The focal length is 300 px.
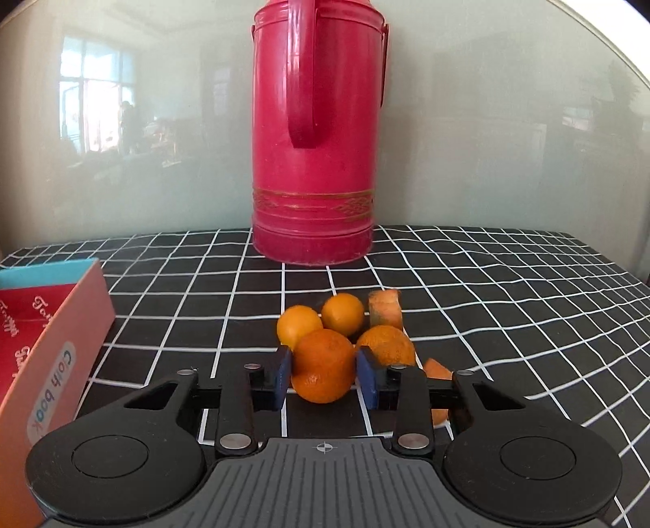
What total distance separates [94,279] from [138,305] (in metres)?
0.061

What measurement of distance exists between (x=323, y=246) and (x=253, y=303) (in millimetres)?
97

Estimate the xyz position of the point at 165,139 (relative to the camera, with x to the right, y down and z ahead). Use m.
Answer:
(-0.227, -0.202, 0.357)

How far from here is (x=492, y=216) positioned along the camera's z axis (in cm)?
47.3

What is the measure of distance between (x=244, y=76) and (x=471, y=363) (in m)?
0.423

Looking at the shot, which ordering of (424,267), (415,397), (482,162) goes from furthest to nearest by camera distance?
(482,162), (424,267), (415,397)

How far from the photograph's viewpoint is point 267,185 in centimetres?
29.4

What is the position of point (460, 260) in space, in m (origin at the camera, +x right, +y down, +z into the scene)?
(0.164, -0.024, 0.338)

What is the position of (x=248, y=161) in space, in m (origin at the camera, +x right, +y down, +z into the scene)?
(-0.106, -0.167, 0.392)

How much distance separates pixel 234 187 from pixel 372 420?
0.364 m

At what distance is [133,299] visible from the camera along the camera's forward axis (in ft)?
0.798

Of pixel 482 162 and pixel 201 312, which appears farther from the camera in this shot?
pixel 482 162

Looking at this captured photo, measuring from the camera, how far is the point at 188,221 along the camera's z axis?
1.372ft

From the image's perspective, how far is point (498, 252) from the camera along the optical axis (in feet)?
1.219

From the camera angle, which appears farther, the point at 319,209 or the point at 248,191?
the point at 248,191

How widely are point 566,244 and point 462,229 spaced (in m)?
0.230

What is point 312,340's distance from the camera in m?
0.145

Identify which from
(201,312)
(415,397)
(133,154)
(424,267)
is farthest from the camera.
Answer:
(133,154)

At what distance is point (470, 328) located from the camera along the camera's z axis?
22.4cm

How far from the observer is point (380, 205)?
0.443 meters

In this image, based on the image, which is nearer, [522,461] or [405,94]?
[522,461]

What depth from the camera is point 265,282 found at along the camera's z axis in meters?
0.281

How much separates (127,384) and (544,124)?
69.0cm
